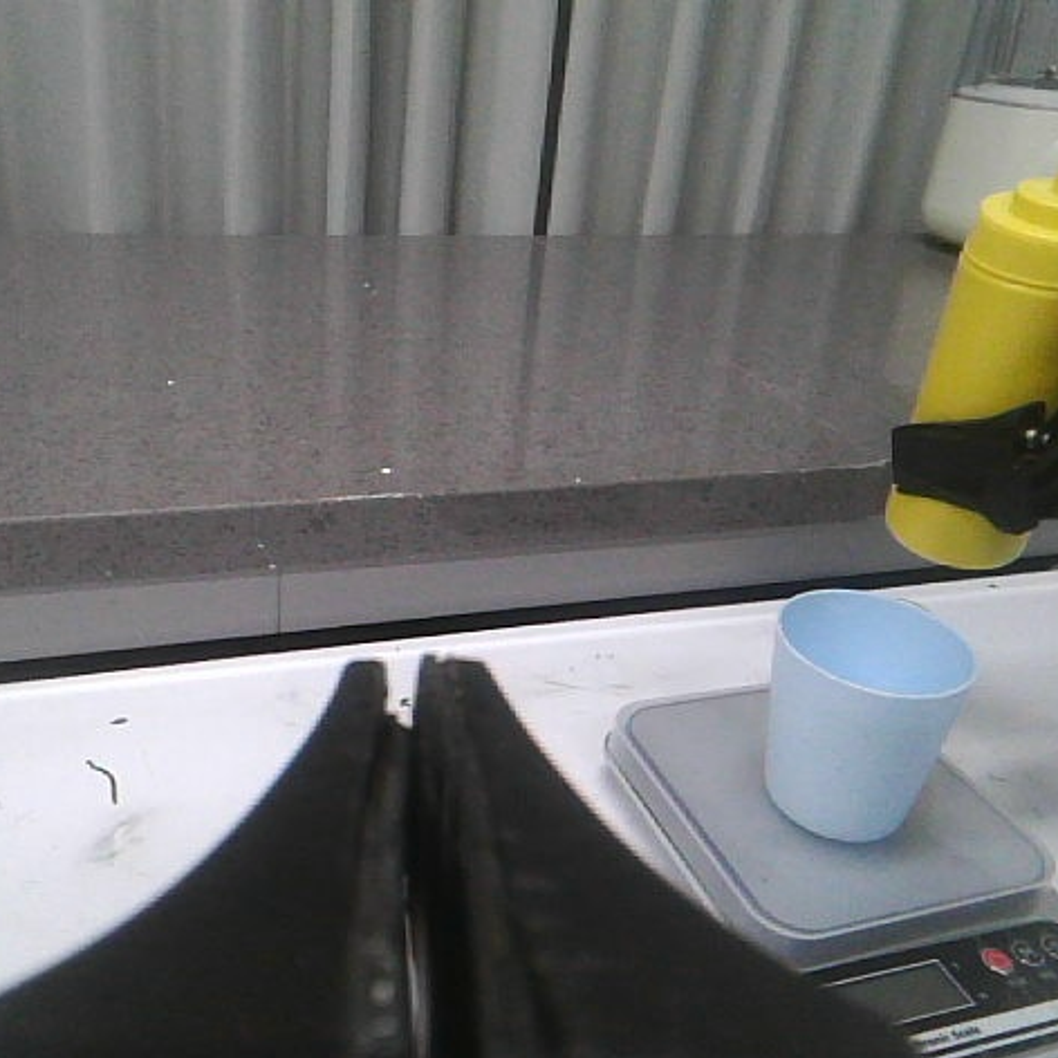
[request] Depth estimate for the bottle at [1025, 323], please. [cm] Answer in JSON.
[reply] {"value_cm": 44.3}
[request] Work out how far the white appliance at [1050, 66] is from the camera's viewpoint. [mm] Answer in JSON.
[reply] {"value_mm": 1251}
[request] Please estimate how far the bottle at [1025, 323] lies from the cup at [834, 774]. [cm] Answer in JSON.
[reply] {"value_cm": 19.5}
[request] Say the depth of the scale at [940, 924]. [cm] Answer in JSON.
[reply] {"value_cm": 43.0}
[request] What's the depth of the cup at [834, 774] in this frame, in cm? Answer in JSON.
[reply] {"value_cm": 43.9}
